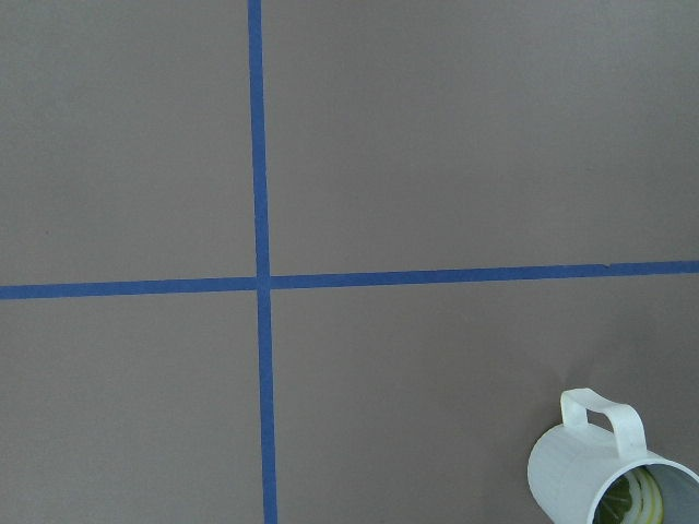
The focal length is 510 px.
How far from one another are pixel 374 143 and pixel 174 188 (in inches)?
6.08

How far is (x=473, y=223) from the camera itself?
391 millimetres

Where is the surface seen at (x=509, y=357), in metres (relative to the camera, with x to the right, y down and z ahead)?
(0.122, 0.071, 0.390)

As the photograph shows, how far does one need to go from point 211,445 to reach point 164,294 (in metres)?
0.118

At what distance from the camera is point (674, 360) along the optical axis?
39.6 centimetres

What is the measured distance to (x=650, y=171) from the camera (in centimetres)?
40.0

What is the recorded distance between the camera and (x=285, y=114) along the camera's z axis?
1.267ft

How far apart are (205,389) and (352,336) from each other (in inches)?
4.54

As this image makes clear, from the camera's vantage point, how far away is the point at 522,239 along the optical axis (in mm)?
393

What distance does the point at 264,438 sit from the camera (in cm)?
37.8

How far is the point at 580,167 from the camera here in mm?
397

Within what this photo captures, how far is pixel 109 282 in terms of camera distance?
37.6cm

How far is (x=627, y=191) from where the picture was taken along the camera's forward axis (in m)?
0.399

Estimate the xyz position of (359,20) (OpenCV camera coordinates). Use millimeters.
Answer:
(8, -189, 392)

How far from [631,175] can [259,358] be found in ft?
1.058

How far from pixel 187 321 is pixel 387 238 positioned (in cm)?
16.2

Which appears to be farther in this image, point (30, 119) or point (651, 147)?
point (651, 147)

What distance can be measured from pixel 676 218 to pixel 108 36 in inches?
18.13

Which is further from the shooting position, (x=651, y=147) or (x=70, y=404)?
(x=651, y=147)

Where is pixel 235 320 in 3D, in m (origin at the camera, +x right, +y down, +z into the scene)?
(-0.086, 0.041, 0.380)
